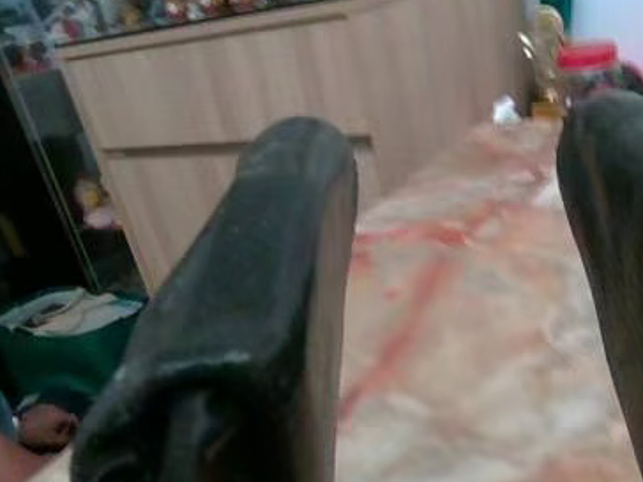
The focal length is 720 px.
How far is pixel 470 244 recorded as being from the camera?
0.54m

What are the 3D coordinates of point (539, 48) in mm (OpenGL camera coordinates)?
(382, 336, -1217)

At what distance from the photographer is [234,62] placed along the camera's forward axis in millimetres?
1010

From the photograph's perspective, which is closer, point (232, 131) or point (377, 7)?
point (377, 7)

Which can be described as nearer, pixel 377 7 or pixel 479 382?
pixel 479 382

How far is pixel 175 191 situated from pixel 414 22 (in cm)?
47.6

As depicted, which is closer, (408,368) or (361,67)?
(408,368)

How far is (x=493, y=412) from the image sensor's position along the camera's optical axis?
34.9 centimetres

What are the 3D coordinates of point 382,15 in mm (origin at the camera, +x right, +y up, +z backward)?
(81, 291, -926)

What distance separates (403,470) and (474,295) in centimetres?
16.9

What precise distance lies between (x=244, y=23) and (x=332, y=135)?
918 mm

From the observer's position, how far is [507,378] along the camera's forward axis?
0.37m

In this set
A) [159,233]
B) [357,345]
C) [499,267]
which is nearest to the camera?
[357,345]

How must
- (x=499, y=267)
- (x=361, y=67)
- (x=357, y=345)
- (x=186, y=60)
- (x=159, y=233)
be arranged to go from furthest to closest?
(x=159, y=233)
(x=186, y=60)
(x=361, y=67)
(x=499, y=267)
(x=357, y=345)

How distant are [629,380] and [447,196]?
57.4cm

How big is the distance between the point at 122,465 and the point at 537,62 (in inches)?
50.02

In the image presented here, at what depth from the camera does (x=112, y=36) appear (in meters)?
1.14

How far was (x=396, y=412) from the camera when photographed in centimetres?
36.9

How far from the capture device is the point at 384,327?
45.4 cm

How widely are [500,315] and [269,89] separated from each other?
0.64m

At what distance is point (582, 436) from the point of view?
317mm

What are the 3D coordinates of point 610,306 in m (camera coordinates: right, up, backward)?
(0.037, -0.008, -0.088)

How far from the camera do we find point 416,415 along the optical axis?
36.2cm
